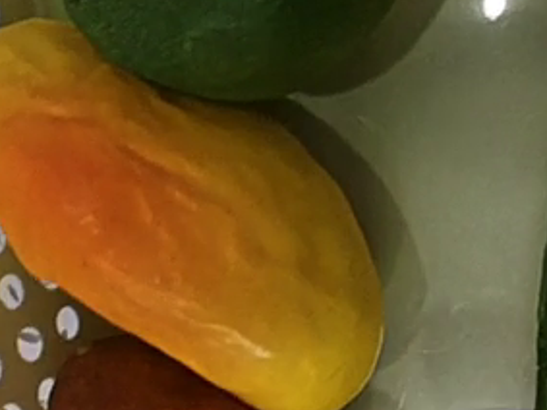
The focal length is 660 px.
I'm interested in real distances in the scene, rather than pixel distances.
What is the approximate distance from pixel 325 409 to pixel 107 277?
52 millimetres

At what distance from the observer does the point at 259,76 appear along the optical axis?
0.118 metres

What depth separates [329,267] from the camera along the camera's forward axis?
0.417 feet

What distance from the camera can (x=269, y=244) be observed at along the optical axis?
0.122 meters

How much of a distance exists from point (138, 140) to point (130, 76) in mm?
15

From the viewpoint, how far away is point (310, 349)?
0.410ft

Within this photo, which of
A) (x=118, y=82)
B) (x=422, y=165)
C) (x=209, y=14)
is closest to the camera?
(x=209, y=14)

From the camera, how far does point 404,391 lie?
16.7 centimetres

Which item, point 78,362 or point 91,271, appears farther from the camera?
point 78,362

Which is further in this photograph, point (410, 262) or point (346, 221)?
point (410, 262)

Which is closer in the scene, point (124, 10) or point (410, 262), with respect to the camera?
point (124, 10)

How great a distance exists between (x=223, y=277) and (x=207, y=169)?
0.020 metres

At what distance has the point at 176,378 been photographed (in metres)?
0.145

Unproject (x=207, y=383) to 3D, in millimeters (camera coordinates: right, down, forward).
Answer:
(-15, 39, 143)

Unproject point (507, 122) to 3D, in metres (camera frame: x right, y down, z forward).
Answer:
(0.052, -0.018, 0.139)

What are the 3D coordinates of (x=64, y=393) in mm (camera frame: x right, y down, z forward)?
(-53, 47, 157)

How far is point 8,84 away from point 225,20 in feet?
0.180

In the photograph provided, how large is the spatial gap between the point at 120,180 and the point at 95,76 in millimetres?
23

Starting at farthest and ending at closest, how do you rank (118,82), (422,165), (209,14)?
(422,165) → (118,82) → (209,14)

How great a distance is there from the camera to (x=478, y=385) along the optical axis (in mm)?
158

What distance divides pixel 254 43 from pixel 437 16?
0.170ft

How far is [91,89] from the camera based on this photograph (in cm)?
12.8

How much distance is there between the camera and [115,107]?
126 mm
